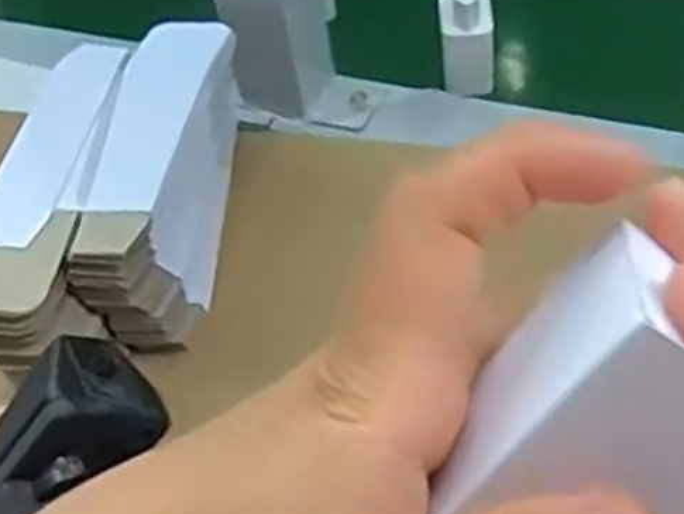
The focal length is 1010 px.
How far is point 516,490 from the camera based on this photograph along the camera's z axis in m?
0.16

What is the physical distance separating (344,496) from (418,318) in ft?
0.10

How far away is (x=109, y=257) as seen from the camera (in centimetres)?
40.5

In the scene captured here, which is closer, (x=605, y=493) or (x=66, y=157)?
(x=605, y=493)

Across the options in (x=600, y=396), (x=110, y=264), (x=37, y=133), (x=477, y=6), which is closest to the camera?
(x=600, y=396)

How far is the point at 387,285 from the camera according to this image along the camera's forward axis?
163mm

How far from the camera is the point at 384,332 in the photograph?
162 millimetres

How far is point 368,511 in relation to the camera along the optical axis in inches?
6.25

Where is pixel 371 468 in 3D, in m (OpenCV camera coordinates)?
(0.005, 0.033, 0.158)

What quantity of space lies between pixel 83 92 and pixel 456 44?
200 millimetres

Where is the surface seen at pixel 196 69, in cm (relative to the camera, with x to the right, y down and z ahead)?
(-6.8, -8.7, 47.7)

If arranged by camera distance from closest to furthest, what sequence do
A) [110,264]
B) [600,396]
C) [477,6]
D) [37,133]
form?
1. [600,396]
2. [110,264]
3. [37,133]
4. [477,6]

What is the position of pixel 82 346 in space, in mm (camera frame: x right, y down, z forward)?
(-63, 22, 251)

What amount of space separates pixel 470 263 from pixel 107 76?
347mm

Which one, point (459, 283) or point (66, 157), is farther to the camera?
point (66, 157)

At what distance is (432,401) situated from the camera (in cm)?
16.1

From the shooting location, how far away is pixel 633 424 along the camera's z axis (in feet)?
0.49

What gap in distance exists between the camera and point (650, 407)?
14.8cm

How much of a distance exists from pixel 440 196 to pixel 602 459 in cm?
4.8

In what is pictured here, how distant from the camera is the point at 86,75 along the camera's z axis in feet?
1.55

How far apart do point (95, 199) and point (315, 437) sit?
0.28 metres

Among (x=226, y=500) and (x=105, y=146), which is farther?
(x=105, y=146)

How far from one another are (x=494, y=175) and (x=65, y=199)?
29.8 cm
